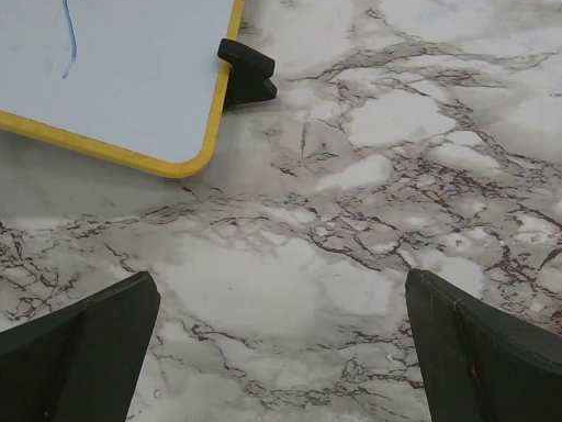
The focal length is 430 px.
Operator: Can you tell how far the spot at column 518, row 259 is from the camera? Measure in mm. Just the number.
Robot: 187
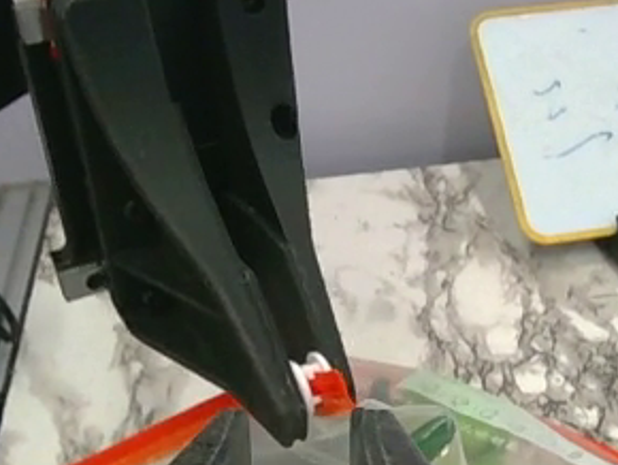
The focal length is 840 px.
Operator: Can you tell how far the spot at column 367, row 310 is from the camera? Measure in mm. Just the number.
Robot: 628
